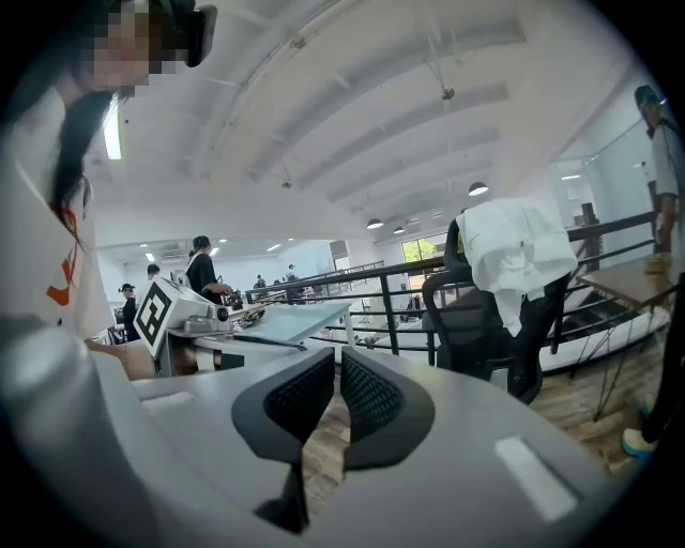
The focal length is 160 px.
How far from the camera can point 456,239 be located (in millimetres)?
416

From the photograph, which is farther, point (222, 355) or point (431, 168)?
point (431, 168)

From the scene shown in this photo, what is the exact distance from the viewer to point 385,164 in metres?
3.603

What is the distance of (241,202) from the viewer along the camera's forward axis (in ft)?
10.031

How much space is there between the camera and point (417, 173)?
387.5 centimetres

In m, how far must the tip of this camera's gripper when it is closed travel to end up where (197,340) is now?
0.127

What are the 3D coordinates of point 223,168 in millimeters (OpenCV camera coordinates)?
(-2294, -1991, 2437)

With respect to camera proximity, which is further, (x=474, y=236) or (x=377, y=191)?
(x=377, y=191)

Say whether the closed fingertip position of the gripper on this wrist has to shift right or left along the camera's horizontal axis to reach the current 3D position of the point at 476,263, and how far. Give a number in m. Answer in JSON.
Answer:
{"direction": "right", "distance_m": 0.323}

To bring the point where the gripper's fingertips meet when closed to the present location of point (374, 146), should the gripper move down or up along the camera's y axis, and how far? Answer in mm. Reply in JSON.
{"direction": "up", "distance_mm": 2715}

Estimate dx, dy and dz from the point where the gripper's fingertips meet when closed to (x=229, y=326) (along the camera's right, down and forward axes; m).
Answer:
(-0.133, 0.018, 0.068)

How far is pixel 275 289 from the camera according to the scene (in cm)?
232.0

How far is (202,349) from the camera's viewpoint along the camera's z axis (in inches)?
4.46

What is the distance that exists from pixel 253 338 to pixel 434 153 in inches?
184.52

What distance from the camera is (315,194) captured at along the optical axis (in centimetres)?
451.9

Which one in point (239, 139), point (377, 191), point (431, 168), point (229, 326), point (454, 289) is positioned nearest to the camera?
point (229, 326)

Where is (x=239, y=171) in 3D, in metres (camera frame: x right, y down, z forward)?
(-2.110, -2.054, 2.737)

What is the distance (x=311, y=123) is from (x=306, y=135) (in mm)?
327

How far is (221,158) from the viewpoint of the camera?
218.1 cm

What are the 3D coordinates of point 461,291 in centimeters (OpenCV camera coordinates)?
(37.1, 6.5, 42.6)

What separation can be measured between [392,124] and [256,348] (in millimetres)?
3867

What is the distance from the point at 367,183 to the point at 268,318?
435.5cm

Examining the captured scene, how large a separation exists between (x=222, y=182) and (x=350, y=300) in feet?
11.570

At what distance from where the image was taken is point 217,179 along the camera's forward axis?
261.9 cm

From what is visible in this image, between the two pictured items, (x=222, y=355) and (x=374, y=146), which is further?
(x=374, y=146)

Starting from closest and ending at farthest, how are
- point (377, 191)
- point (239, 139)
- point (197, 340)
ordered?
1. point (197, 340)
2. point (239, 139)
3. point (377, 191)

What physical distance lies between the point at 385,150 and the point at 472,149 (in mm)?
2135
